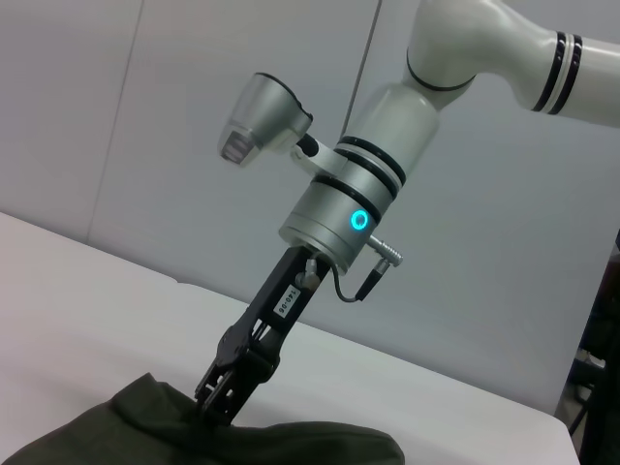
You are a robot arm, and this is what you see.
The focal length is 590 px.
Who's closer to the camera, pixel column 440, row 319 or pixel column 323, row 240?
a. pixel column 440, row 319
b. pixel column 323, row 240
b
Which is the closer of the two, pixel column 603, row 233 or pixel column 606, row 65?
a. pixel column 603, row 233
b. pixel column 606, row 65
b
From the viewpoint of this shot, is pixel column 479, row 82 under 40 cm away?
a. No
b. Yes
a
